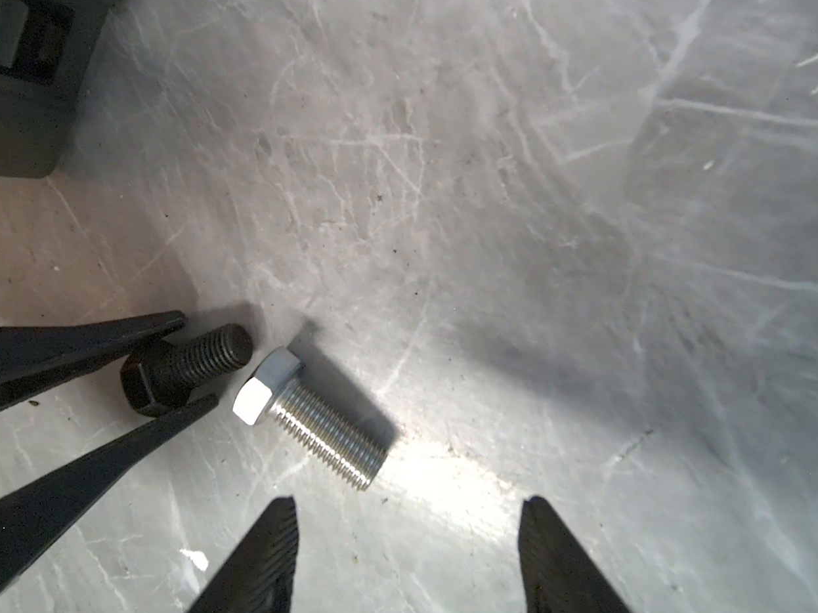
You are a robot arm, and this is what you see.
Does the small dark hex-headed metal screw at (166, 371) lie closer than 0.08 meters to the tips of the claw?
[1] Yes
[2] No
2

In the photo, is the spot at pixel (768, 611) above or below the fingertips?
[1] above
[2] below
2

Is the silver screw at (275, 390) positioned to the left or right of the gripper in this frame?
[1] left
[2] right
1

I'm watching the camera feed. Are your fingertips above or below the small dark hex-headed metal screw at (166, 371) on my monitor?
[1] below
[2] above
1

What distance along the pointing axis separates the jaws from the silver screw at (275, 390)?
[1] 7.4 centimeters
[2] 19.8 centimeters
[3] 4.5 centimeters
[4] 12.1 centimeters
3

